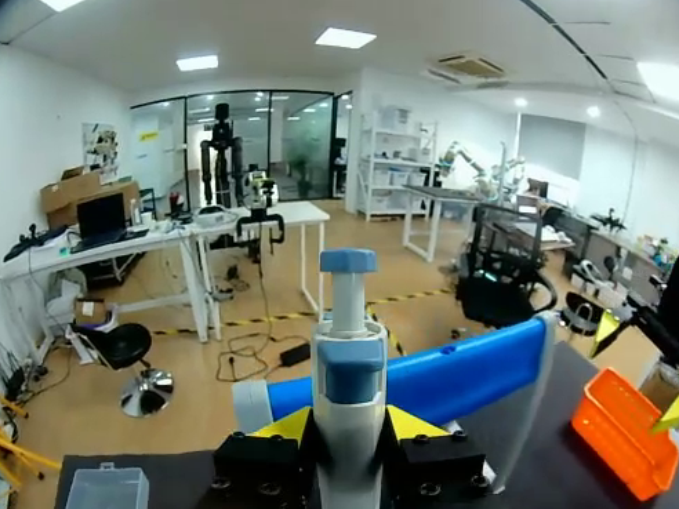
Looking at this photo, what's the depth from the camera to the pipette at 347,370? 0.09 metres
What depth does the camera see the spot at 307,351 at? 1.66 metres
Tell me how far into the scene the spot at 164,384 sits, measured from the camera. 1.30 metres
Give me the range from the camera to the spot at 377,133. 4.32 metres
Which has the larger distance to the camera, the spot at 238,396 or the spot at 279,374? the spot at 279,374
